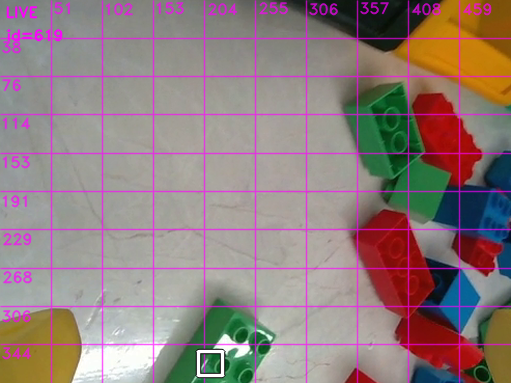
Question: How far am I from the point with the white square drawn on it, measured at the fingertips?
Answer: 11.6 cm.

